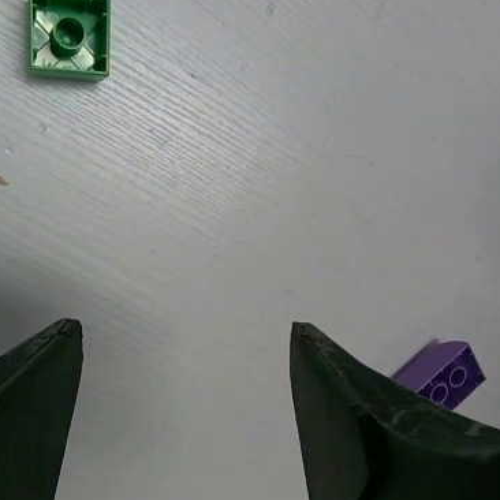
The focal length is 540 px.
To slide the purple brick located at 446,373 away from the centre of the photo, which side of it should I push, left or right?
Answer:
left
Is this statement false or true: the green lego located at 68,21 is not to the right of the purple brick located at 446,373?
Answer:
true
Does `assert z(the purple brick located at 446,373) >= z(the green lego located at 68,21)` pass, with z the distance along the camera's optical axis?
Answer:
yes
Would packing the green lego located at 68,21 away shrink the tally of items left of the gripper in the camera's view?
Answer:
yes
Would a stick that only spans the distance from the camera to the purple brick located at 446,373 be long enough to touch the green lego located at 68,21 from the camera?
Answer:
yes
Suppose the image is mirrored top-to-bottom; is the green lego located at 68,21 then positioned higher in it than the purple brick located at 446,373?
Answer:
no
